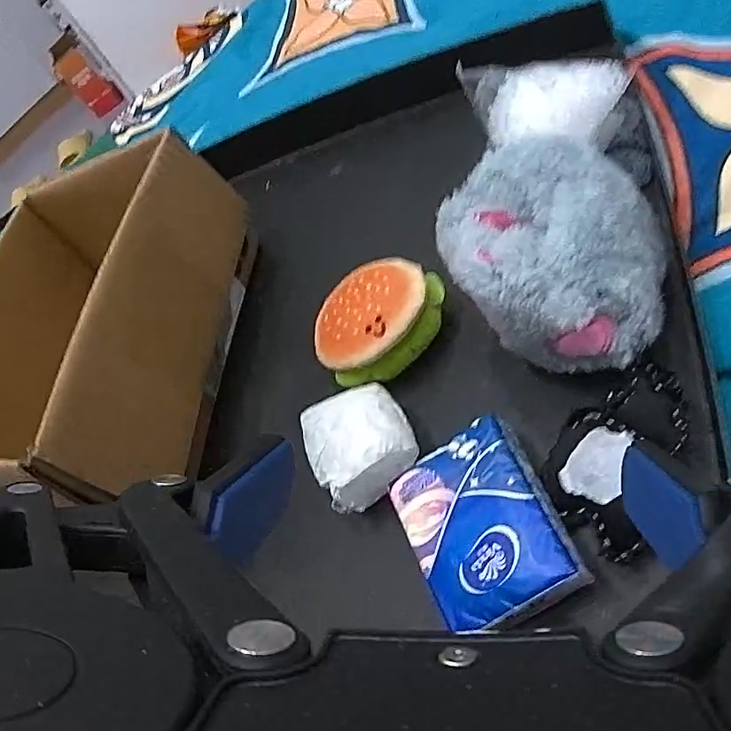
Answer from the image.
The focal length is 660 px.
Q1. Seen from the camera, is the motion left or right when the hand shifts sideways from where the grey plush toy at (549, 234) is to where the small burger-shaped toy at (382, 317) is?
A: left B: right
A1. A

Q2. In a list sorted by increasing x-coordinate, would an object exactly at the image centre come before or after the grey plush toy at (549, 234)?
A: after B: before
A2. B

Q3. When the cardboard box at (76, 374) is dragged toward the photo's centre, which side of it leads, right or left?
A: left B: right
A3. B

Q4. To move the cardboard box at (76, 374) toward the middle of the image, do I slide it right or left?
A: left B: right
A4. B

